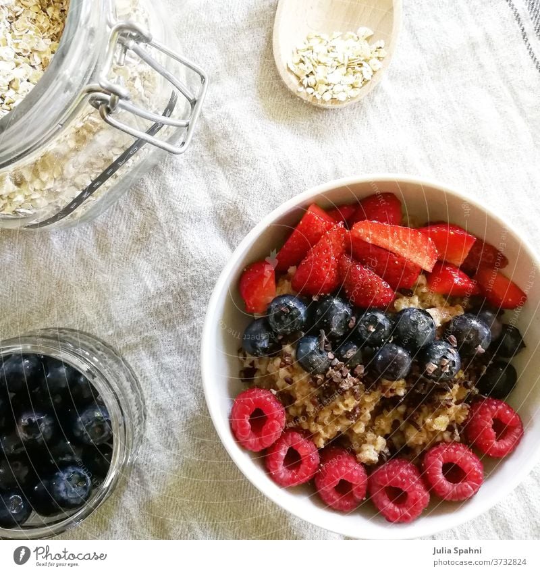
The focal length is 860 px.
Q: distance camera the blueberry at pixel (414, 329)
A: Around 30.6 cm.
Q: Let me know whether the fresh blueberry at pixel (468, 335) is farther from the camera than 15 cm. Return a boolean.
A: True
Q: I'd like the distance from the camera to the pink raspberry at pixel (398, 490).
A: Around 31.5 cm.
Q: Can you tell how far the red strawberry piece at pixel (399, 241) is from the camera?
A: Around 31.4 cm.
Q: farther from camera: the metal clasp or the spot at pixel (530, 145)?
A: The spot at pixel (530, 145).
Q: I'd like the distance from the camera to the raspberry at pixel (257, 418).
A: Around 31.3 cm.
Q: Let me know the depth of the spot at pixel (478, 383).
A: Around 32.4 cm.
